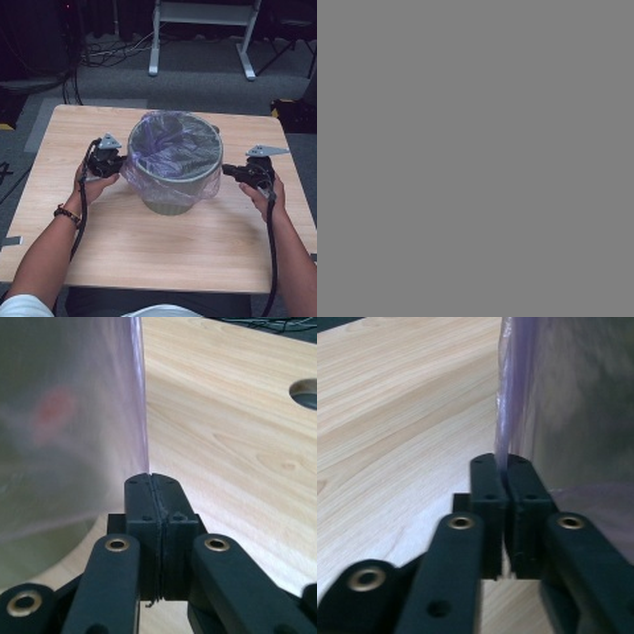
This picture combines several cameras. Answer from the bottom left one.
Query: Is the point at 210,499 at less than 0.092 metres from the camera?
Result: Nope
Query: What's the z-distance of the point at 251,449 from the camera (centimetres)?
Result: 23.9 centimetres
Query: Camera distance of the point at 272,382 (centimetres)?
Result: 29.4 centimetres
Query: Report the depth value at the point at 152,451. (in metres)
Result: 0.242 metres
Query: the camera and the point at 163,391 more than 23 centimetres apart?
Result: Yep
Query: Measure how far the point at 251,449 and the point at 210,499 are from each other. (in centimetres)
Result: 6.0 centimetres
